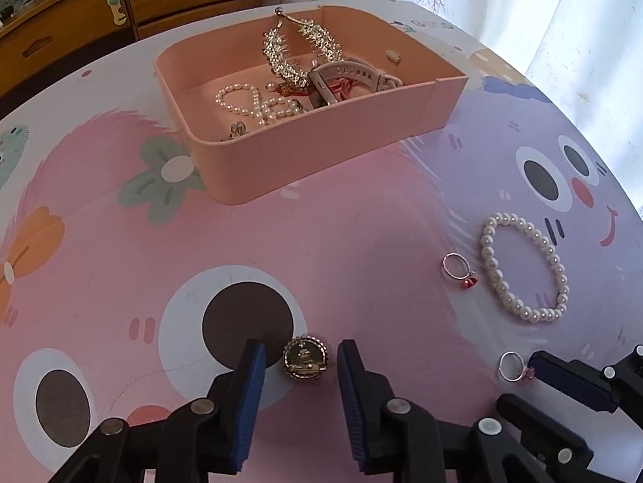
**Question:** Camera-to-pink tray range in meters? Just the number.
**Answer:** 0.141

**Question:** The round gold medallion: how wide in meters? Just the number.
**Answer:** 0.019

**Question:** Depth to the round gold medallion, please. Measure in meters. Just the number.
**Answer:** 0.129

